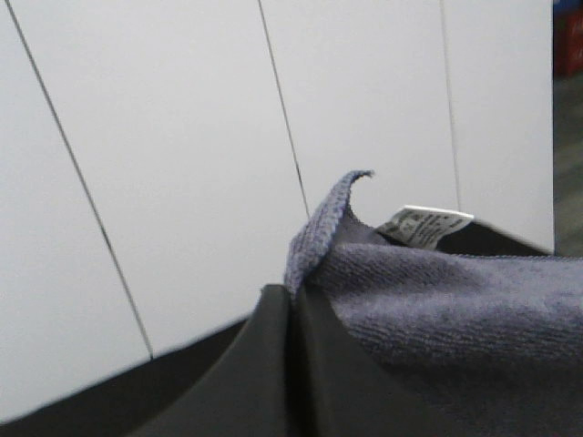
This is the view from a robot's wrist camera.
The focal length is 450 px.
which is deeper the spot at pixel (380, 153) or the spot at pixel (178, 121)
spot at pixel (380, 153)
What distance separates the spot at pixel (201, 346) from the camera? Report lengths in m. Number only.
0.942
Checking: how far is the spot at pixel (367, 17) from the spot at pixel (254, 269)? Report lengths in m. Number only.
0.563
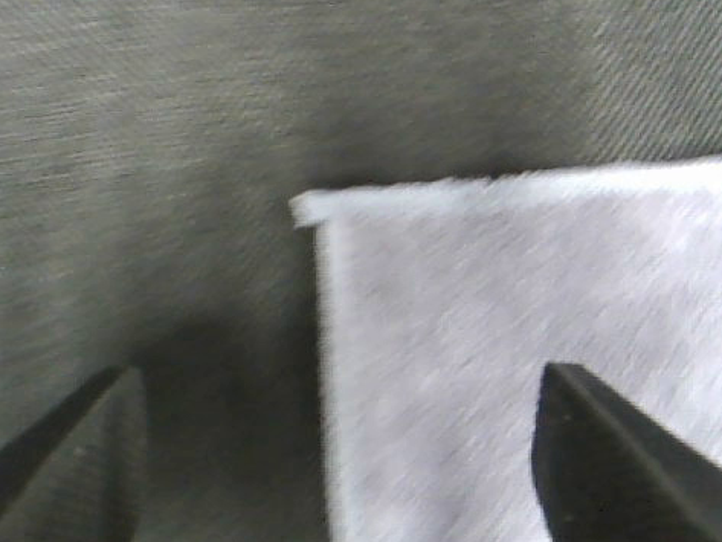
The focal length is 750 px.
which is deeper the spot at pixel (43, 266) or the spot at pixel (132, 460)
spot at pixel (43, 266)
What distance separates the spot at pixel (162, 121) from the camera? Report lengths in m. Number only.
0.161
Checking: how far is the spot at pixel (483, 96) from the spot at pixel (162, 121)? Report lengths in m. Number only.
0.071
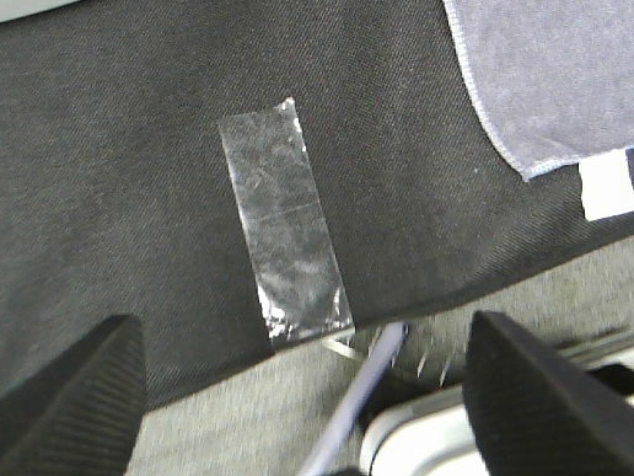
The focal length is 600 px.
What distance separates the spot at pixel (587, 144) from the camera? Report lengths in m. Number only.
0.336
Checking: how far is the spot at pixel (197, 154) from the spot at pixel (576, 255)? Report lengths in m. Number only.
0.212
